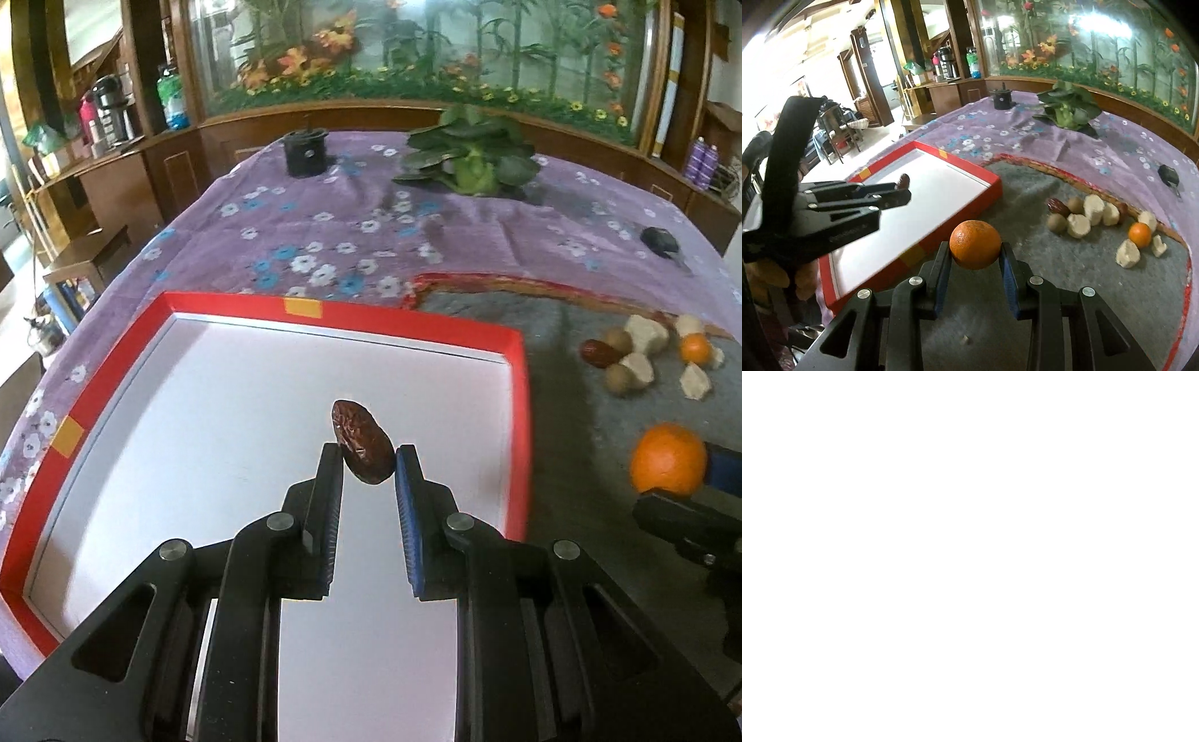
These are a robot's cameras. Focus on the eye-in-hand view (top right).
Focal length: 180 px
> What's nearer the camera in this picture, the date seen at (903, 181) or the grey mat seen at (1075, 263)? Tell me briefly.
The grey mat, it seems.
> Who is nearer to the camera, pixel (871, 324) or the leafy green vegetable seen at (1067, 110)? Answer in a sentence.
The closer one is pixel (871, 324).
> the depth at the black pot seen at (1002, 99)? Tell me briefly.
Somewhere near 46.1 cm.
> Now determine: the purple flowered cloth seen at (1028, 134) or pixel (950, 182), which is farther from the camera? Answer in a sentence.
My answer is the purple flowered cloth seen at (1028, 134).
> Estimate the true distance between the black pot seen at (1002, 99) and the date seen at (903, 181). Answer in a sentence.
I'd say 43.2 cm.
> Quick one: depth of pixel (1015, 203)? Answer in a sentence.
The camera is 21.7 cm from pixel (1015, 203).
